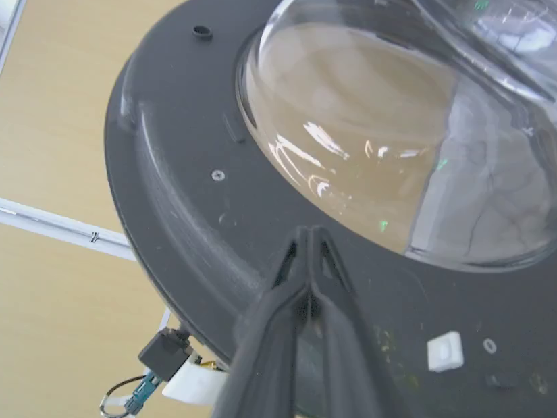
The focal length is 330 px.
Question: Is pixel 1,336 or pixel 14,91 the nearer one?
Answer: Pixel 1,336

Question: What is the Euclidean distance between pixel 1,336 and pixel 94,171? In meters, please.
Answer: Roughly 0.57 m

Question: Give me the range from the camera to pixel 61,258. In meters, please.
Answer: Roughly 1.23 m

